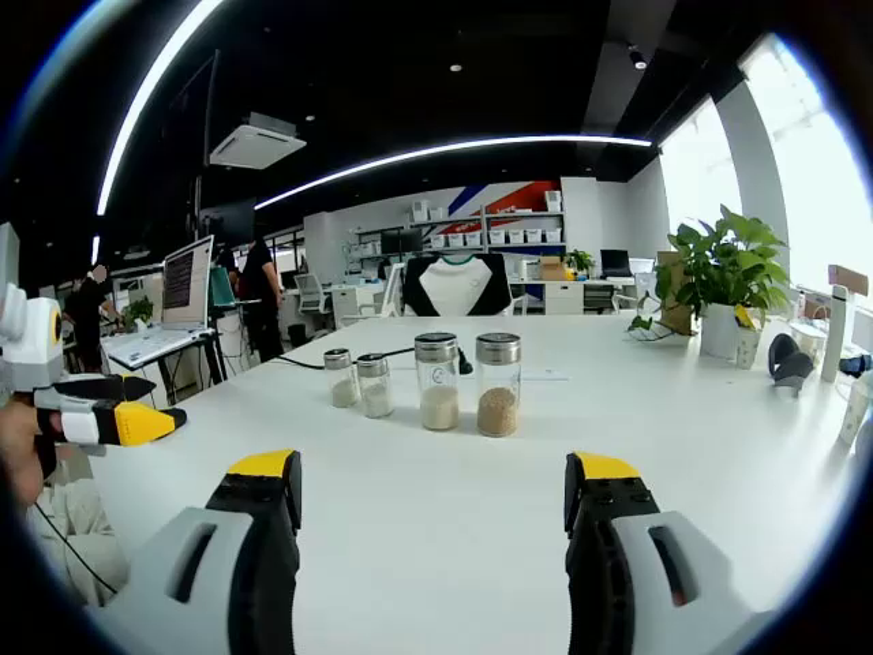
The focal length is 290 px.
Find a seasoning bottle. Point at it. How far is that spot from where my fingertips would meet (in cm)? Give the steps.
Where the fingertips would meet: pixel (456, 443), depth ~ 12.8 cm
Seasoning bottle: pixel (498, 348), depth ~ 32.1 cm
Forward = object depth - fingertip depth = 32.1 - 12.8 = 19.3 cm
Right of the fingertips ~ 6.4 cm
Down from the fingertips ~ -3.0 cm
Distance = sqrt(forward**2 + right**2 + down**2) = sqrt(19.3**2 + 6.4**2 + (-3.0)**2) = 20.6 cm
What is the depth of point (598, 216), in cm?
419.9
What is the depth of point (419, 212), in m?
5.252
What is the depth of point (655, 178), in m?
2.855
